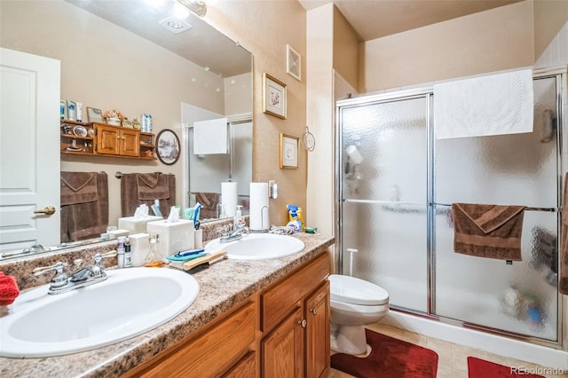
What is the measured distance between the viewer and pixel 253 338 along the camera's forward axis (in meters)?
0.83

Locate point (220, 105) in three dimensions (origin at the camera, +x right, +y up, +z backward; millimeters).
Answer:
(-352, 465, -1455)

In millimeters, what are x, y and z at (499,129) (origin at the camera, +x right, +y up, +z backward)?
(1352, 371, -1648)

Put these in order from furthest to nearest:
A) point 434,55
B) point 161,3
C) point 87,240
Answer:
point 434,55 > point 161,3 > point 87,240

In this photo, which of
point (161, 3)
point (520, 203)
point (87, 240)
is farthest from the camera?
point (520, 203)

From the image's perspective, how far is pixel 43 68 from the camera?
31.9 inches

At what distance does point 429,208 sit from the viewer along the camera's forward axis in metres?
1.96

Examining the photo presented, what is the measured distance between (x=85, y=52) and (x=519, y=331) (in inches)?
109

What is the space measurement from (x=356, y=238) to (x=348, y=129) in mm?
934

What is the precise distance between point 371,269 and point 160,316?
6.49ft

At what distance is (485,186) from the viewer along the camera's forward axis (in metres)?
1.80

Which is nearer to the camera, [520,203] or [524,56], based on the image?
[520,203]

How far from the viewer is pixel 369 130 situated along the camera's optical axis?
2.17 meters

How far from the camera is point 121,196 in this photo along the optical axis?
1.01 m

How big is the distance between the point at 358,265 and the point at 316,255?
1.17m

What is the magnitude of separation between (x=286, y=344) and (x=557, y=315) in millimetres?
1812

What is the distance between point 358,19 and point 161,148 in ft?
7.24

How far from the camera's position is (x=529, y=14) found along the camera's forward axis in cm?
215

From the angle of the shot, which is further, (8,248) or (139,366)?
(8,248)

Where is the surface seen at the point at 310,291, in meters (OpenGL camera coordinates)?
(0.12, -0.47, -1.21)

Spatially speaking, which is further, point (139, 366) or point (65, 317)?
point (65, 317)

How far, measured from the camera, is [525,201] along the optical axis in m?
1.69

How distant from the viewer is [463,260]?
190 centimetres
